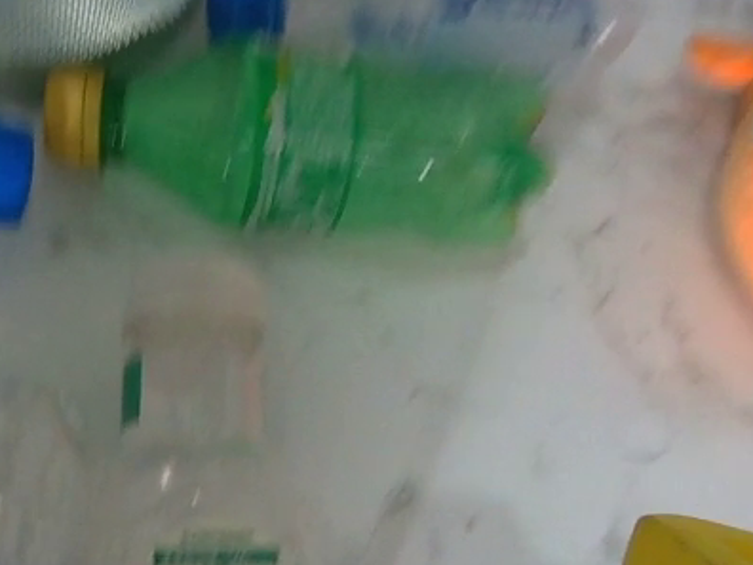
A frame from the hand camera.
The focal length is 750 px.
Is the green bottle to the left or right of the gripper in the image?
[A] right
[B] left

[A]

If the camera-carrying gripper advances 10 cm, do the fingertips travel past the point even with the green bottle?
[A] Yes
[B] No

[B]

